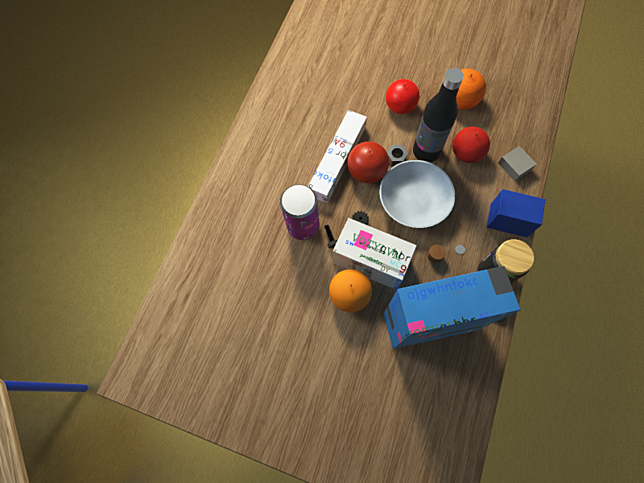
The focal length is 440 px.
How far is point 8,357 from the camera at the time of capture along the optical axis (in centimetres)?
165.2

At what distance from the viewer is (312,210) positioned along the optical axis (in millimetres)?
762

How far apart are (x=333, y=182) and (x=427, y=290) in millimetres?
335

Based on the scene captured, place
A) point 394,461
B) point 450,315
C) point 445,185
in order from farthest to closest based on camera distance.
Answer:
1. point 445,185
2. point 394,461
3. point 450,315

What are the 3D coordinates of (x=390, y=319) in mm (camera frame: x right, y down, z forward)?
(118, 134, 753)

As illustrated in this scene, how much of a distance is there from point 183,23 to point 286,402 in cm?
206.7

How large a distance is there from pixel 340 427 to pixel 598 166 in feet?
5.588

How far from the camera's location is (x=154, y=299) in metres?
0.840

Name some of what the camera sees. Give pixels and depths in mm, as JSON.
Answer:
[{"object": "jar", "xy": [510, 258], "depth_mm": 730}, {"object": "nut", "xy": [398, 150], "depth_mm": 920}, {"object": "cylinder", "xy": [436, 253], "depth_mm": 827}, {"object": "box", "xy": [373, 253], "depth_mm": 777}]

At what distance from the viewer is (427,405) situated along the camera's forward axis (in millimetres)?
761

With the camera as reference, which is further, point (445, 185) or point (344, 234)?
point (445, 185)

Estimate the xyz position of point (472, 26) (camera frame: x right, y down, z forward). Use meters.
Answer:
(0.361, -0.514, 1.040)

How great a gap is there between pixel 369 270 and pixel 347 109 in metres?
0.392

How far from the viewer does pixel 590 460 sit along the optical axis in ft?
4.840

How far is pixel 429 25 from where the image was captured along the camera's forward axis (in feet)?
3.427

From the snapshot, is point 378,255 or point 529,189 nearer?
point 378,255

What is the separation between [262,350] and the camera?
2.628ft

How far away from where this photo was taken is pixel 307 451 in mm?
743
